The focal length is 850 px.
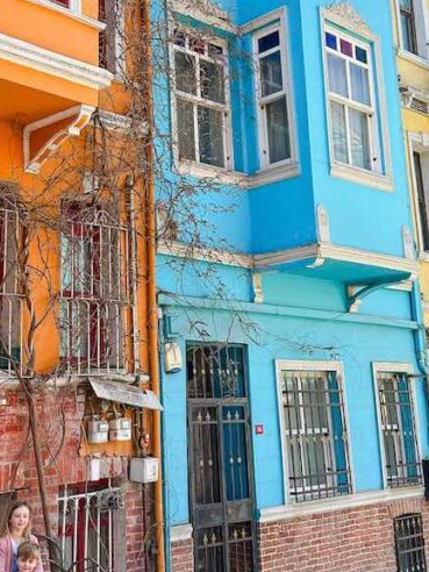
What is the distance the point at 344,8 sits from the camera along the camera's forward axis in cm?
1183

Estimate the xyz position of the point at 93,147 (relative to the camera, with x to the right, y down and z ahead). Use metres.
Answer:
(-1.35, -1.55, 9.37)

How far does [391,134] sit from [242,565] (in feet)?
20.7

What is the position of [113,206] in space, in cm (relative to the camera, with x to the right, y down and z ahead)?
(-114, -90, 953)

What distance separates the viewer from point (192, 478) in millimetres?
10106

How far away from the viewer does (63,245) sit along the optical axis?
353 inches

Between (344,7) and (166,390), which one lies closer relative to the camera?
(166,390)

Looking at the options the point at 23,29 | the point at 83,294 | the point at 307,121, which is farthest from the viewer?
the point at 307,121

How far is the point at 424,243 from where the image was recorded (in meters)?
14.9

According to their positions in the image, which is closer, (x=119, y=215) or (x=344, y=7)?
(x=119, y=215)

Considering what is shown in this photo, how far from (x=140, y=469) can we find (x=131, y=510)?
1.60 feet

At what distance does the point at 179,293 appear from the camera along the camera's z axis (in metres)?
10.1

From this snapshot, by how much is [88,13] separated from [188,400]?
4575 millimetres

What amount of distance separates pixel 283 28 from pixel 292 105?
111 cm

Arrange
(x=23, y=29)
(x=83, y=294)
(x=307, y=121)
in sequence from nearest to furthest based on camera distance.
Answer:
(x=23, y=29) < (x=83, y=294) < (x=307, y=121)

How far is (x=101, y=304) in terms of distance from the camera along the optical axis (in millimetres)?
9439

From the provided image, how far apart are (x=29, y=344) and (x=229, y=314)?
313 cm

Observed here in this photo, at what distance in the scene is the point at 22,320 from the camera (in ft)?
27.7

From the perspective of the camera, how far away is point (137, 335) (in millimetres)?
9635

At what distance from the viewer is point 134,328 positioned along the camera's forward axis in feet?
31.5

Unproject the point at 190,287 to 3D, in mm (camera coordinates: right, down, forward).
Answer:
(-299, 13, 10324)

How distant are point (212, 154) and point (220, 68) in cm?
124
